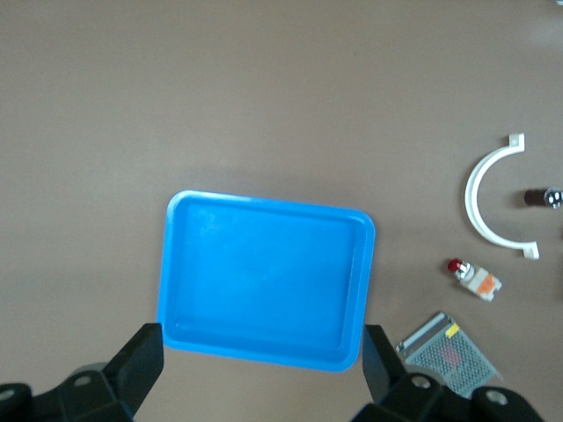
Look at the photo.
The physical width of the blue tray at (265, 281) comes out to 33.1cm.
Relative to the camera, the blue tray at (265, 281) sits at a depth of 57.0cm.
